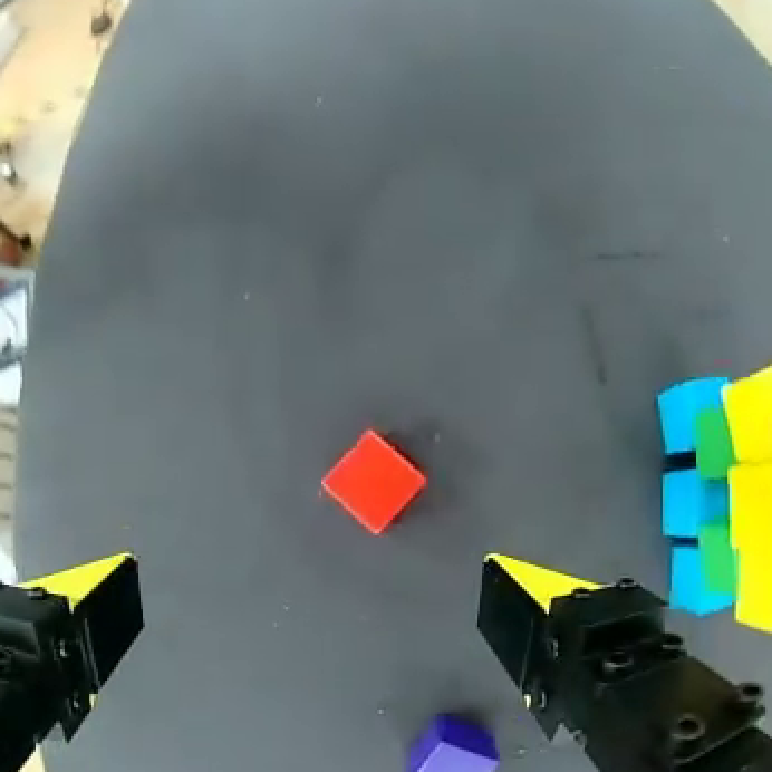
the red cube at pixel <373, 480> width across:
3 cm
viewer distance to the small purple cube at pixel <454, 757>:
14 cm
